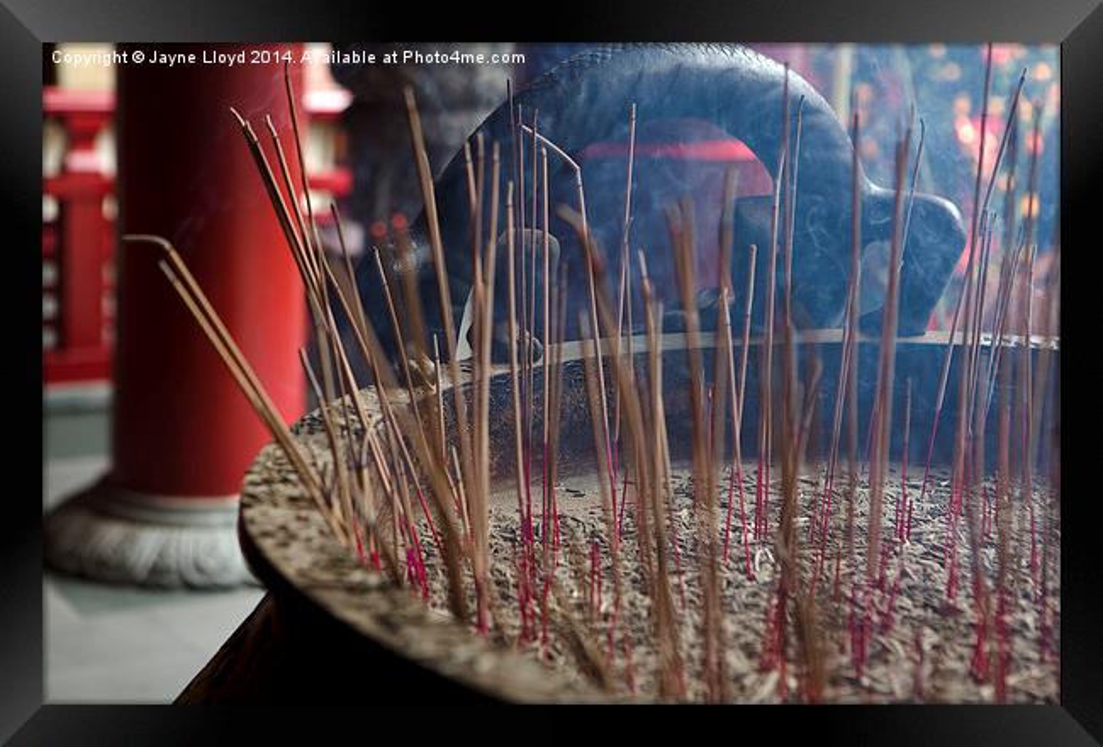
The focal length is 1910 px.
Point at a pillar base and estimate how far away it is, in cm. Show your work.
Pixel: (146, 539)
Opposite edges: (44, 527), (240, 549)
Size in pixels = √((240 − 44)² + (549 − 527)²) = 197 px
Physical size ≈ 47.8 cm
Depth = focal length × physical size ÷ size in pixels = 1910 × 47.8 ÷ 197 = 463.4 cm
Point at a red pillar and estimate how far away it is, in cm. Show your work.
Pixel: (168, 345)
Opposite edges: (158, 584), (219, 50)
Size in pixels = √((219 − 158)² + (584 − 50)²) = 537 px
Physical size ≈ 130.8 cm
Depth = focal length × physical size ÷ size in pixels = 1910 × 130.8 ÷ 537 = 465.2 cm
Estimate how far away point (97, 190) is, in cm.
683.1
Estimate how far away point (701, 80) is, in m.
3.698
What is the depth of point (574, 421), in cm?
385.2
